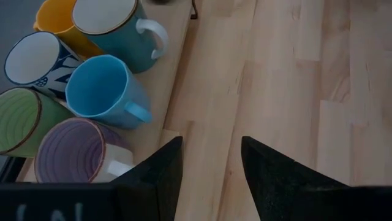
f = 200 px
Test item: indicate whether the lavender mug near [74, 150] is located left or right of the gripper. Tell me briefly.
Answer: I'd say left.
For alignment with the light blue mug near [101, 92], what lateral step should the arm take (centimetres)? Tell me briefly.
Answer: Close to 15.3cm to the left.
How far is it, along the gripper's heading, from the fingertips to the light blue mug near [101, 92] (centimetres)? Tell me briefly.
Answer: I'd say 18.9cm.
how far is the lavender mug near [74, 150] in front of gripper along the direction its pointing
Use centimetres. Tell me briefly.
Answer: Roughly 12.9cm.
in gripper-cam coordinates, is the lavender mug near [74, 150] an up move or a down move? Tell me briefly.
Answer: Down, toward the lavender mug near [74, 150].
